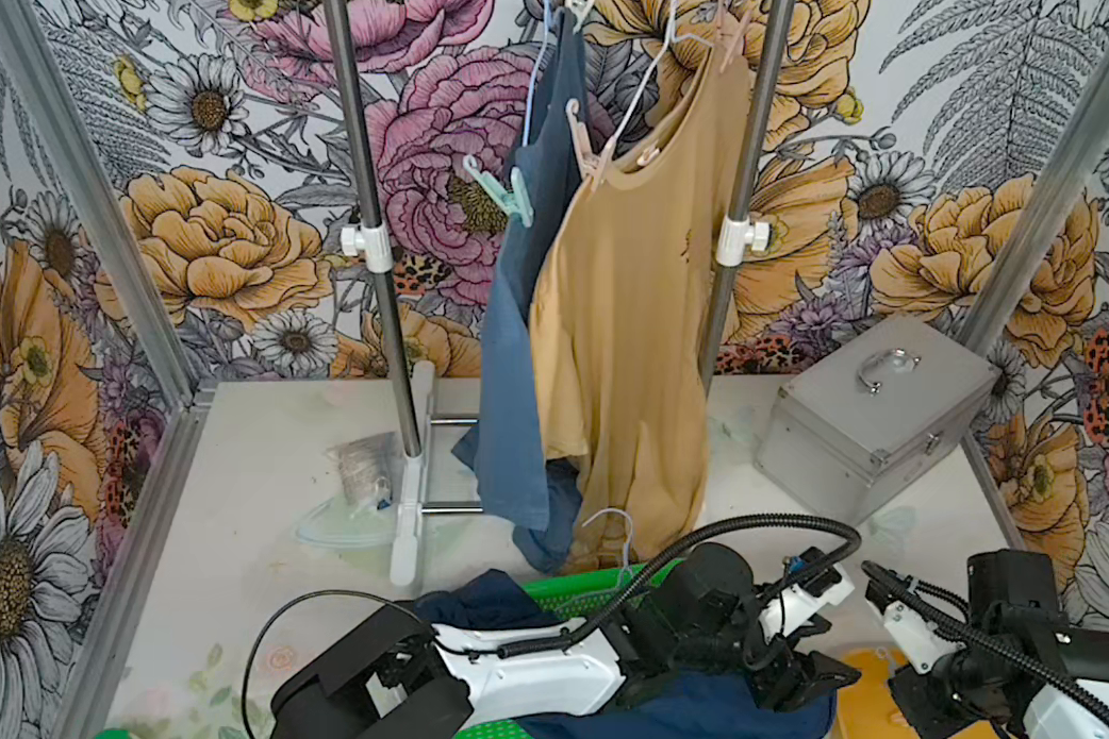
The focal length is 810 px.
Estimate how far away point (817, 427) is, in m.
0.997
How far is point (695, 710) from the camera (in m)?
0.810
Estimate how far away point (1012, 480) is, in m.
1.138
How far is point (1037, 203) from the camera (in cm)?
103.0
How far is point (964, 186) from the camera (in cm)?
102.7
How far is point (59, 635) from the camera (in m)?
0.954
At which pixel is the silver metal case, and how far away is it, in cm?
(849, 435), 97.1 cm
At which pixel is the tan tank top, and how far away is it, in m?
(632, 247), 0.696 m
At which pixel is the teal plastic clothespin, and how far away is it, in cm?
(513, 200), 63.2 cm
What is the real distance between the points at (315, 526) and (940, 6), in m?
0.954
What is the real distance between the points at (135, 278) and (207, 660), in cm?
52.4
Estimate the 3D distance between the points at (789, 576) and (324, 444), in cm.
71.6
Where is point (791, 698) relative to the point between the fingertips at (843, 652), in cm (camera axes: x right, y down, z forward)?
-6.8, 2.7, -5.7
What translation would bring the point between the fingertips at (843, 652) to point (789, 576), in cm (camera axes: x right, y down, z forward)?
-8.1, -8.7, -9.2
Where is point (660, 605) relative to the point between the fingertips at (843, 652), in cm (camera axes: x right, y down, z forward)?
-19.3, -6.4, -10.2
